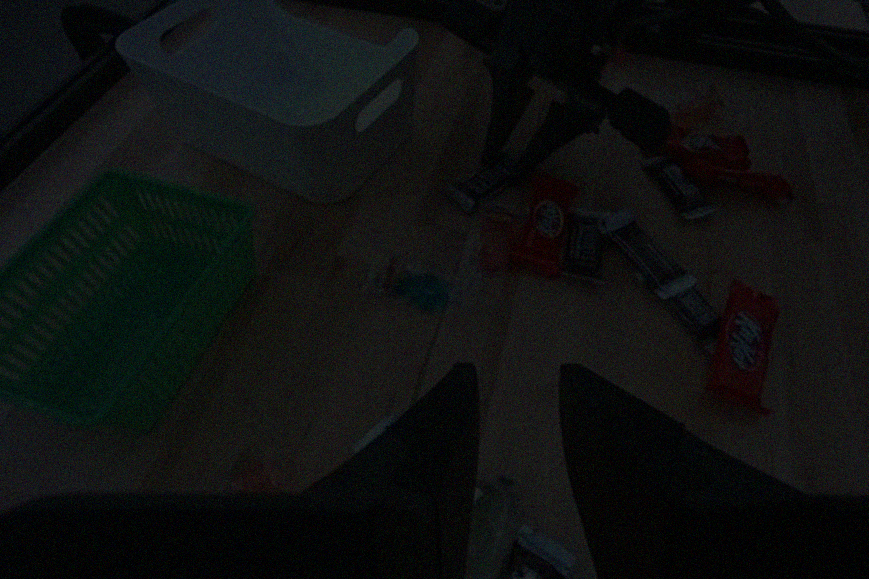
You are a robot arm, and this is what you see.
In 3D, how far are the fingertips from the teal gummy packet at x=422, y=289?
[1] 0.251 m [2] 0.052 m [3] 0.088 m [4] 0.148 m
1

